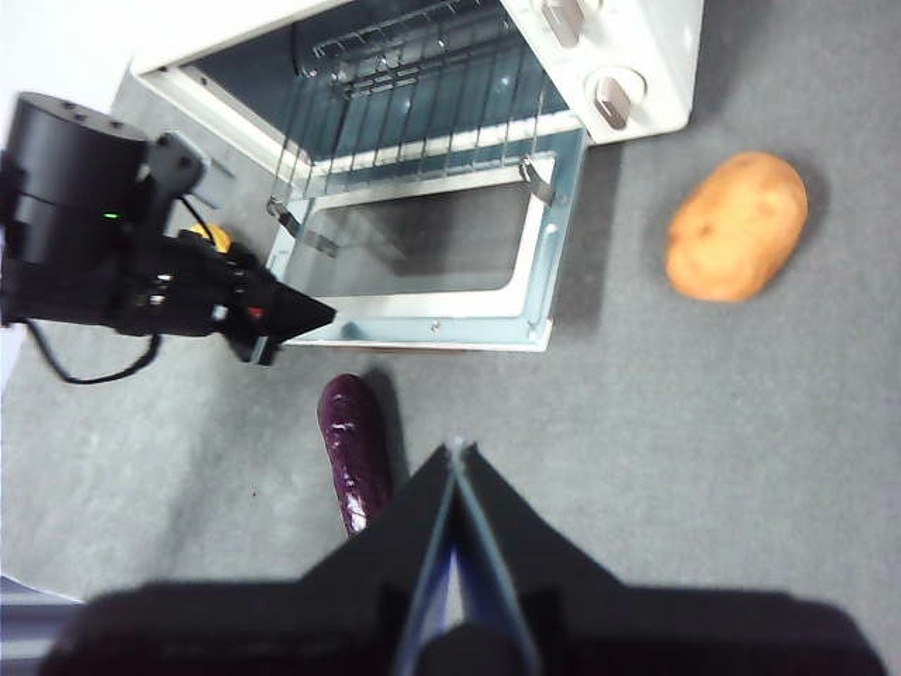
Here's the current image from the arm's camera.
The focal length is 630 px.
nearest to gripper (the potato | the purple eggplant):
The potato
